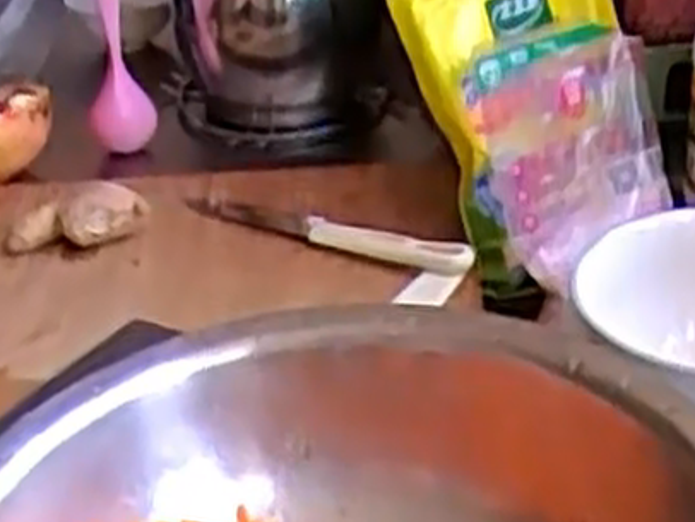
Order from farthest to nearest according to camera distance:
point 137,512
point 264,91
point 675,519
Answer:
point 264,91 → point 137,512 → point 675,519

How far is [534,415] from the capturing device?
55.3 centimetres

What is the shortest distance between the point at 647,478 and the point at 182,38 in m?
0.582

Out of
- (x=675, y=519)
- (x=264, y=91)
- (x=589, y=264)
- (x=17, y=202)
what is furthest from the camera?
(x=264, y=91)

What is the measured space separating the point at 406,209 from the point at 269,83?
0.177 meters

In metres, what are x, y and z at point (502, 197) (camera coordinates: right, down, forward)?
(0.083, -0.034, 0.740)

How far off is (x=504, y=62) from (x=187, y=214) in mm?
214

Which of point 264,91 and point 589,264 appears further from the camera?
point 264,91

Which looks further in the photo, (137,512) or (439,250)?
(439,250)

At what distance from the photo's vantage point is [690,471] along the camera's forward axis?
0.505m

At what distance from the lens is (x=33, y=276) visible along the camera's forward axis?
2.598ft

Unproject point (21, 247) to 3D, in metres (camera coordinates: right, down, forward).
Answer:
(-0.192, -0.008, 0.801)

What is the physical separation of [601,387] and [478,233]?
23.2 cm

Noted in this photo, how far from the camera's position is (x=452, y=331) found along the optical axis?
22.56 inches

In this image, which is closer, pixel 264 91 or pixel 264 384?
pixel 264 384

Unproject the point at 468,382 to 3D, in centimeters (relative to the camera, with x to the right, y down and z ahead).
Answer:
(4.9, 5.0, 56.8)

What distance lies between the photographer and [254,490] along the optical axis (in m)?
0.580

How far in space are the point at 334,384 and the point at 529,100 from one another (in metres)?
0.232

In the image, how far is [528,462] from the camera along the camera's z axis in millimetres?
553

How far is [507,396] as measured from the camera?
560 millimetres

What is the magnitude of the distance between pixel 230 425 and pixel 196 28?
0.415 metres

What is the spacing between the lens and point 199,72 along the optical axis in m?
0.955

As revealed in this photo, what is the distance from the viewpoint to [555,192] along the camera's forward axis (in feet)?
2.439
